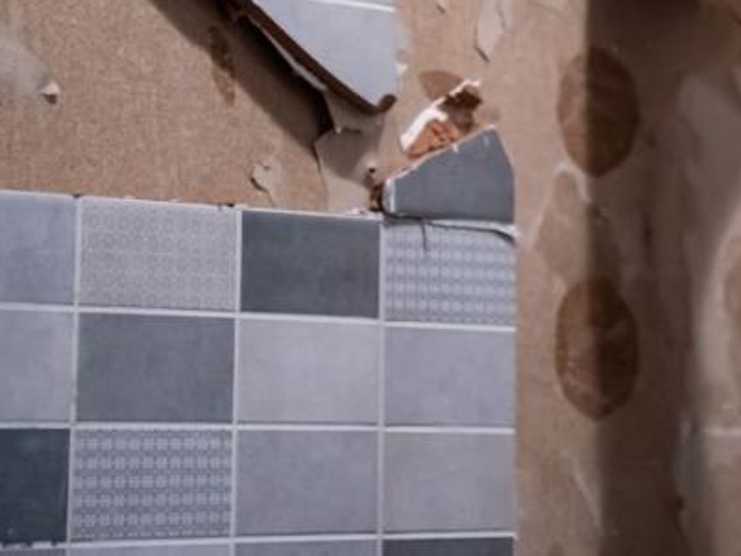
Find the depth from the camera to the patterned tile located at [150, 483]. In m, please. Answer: around 1.40 metres
